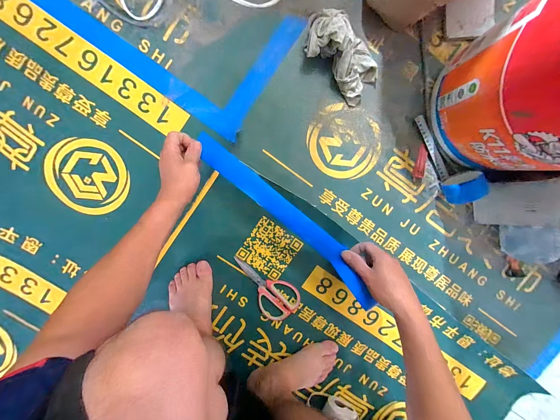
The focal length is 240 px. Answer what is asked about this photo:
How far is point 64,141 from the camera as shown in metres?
0.495

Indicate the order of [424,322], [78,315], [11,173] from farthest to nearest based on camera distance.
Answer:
[11,173] → [424,322] → [78,315]

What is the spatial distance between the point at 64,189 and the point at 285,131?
496 mm

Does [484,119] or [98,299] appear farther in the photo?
[484,119]

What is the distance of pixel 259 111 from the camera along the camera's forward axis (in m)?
0.508

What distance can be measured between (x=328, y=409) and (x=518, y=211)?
629 millimetres

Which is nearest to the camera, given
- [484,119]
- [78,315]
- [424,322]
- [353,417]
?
[78,315]

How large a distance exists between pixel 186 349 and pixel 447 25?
0.717 m

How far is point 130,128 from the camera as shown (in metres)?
0.503

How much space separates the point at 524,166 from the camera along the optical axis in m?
0.411

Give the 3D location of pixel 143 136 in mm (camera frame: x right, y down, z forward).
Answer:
(-293, -157, 505)

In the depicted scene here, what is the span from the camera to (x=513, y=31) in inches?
13.49

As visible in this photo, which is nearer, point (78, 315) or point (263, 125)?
point (78, 315)

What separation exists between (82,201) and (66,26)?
0.351m

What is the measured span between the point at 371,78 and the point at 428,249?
41.7cm

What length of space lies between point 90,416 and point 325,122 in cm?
53.7

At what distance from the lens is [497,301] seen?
0.598 m

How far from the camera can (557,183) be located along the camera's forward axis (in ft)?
1.443

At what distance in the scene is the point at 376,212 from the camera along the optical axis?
21.77 inches

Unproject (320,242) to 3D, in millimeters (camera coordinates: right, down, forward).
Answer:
(76, 63, 449)

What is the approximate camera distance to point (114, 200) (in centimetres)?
52.5

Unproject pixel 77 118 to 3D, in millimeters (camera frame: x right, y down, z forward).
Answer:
(-422, -191, 491)
